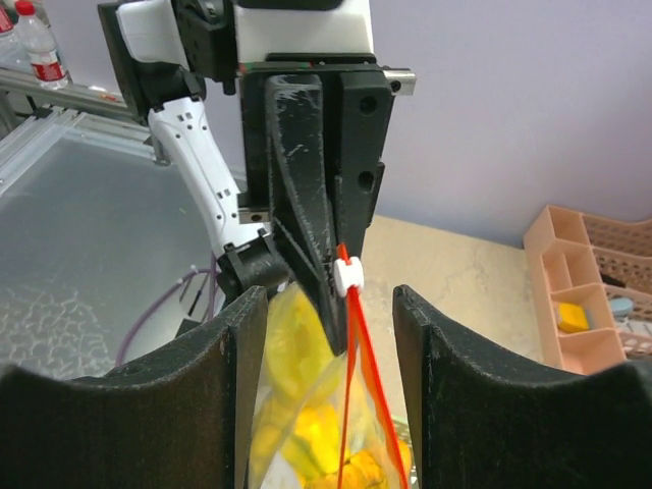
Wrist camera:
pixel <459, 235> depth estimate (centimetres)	77
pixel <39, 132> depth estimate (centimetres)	77
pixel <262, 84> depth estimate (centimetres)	16
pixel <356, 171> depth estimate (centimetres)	18
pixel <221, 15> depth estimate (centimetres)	25
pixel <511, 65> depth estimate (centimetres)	56
